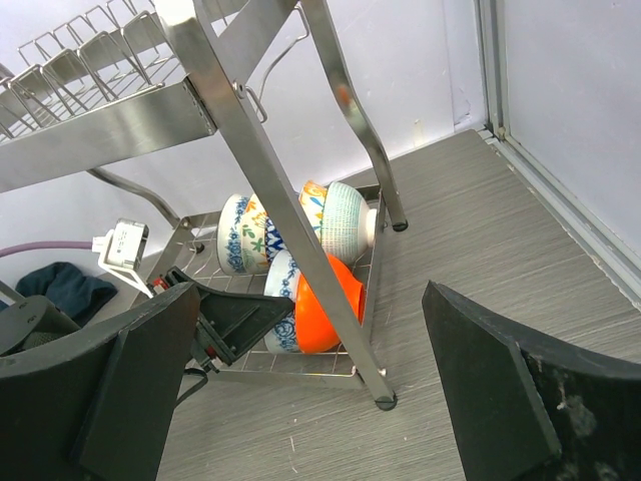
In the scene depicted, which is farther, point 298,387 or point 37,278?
point 37,278

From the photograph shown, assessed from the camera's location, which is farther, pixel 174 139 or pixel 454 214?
pixel 454 214

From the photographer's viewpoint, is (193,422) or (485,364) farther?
(193,422)

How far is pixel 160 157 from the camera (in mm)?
688

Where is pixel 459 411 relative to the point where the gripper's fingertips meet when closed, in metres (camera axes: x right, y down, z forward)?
(0.045, 0.031, -0.034)

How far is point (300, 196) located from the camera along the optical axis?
0.486 meters

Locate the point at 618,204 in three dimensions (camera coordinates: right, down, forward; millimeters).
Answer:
(365, -48, 468)

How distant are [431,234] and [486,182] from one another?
0.123 m

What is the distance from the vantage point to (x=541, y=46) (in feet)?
1.647

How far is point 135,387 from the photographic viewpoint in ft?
0.328

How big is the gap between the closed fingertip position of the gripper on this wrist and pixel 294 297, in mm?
242

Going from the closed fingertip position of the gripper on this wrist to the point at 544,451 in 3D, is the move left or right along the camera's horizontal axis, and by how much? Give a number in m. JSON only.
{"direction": "right", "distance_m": 0.045}

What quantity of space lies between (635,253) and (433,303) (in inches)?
18.13

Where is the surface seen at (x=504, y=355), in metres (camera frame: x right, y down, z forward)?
(0.042, 0.024, 0.087)

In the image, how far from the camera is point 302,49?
0.601m

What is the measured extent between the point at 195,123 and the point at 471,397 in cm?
16.9

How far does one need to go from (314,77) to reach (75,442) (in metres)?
0.634

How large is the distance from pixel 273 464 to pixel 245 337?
16.0 cm

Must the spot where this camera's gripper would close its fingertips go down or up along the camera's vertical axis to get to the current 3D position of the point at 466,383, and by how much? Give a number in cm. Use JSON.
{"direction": "down", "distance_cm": 2.1}

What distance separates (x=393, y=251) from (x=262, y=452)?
30.4cm

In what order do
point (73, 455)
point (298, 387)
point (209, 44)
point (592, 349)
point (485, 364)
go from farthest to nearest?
point (298, 387), point (592, 349), point (209, 44), point (485, 364), point (73, 455)

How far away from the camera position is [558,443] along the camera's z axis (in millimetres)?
68

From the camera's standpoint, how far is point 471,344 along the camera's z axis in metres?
0.105

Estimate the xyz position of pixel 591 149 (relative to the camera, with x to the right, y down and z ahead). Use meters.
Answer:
(0.341, -0.118, 0.481)

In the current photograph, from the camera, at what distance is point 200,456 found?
1.487 feet

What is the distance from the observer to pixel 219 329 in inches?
13.68

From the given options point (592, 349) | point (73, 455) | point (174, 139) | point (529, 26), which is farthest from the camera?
point (529, 26)
